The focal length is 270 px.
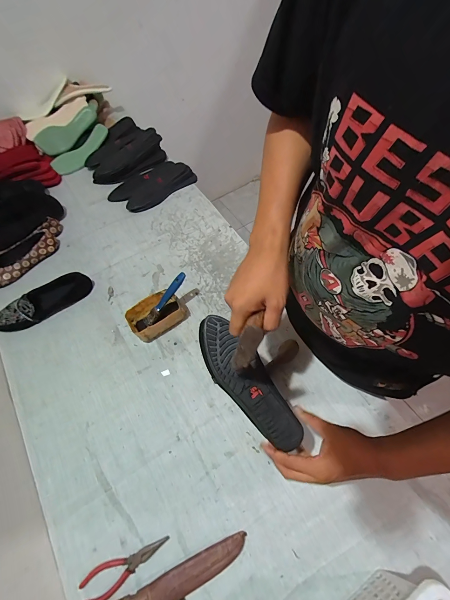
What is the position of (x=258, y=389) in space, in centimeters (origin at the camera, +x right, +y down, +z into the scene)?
(5.3, 14.4, 43.9)

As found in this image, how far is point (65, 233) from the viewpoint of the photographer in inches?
33.03

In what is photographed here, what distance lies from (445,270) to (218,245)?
632mm

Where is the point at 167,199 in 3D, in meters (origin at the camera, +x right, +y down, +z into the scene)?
(-0.188, -0.328, 0.890)

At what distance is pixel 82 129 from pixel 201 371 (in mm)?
1022

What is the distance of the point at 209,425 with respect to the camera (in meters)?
0.58

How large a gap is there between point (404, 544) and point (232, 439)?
1.116 ft

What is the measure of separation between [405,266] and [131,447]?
23.08 inches

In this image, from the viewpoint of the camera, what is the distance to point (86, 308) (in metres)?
0.72

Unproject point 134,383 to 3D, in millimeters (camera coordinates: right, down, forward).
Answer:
(-207, 192, 628)

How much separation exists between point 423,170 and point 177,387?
57.3 cm

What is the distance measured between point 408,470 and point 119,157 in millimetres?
1114

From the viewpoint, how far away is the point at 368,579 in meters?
0.46

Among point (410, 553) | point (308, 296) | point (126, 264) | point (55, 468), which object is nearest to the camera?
point (308, 296)

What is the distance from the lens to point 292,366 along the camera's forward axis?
2.041ft

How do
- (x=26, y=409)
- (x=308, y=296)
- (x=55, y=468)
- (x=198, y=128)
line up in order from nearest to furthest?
(x=308, y=296)
(x=55, y=468)
(x=26, y=409)
(x=198, y=128)

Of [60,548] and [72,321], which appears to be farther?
[72,321]

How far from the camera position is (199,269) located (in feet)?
2.51

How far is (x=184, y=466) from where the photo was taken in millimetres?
544

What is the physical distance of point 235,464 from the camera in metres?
0.55

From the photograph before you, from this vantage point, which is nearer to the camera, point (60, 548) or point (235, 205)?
point (60, 548)

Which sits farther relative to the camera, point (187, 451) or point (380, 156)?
point (187, 451)

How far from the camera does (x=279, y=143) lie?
0.38m
